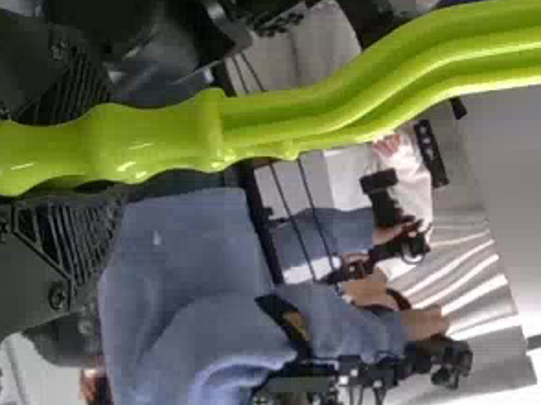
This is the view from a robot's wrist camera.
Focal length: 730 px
camera proximity point <225, 240> vs point <383, 219>:
point <225, 240>
nearer of point <216, 199> and point <407, 148>:
point <216, 199>
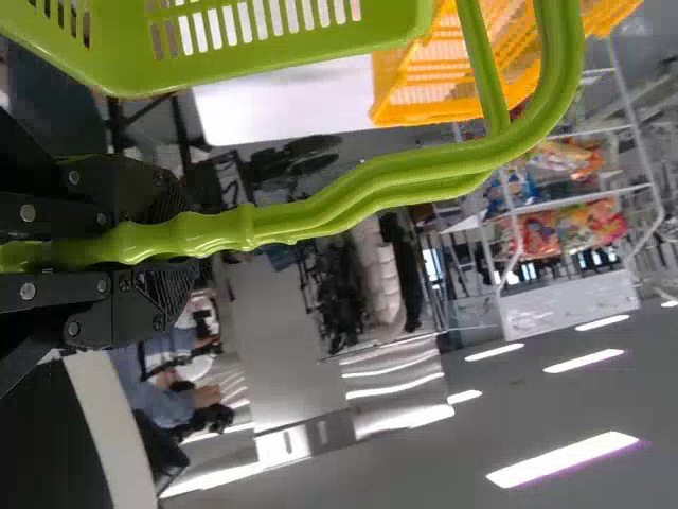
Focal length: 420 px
camera proximity point <602, 106> vs point <334, 126>:
point <334, 126>
nearer of point <433, 367> and point <297, 88>:
point <297, 88>
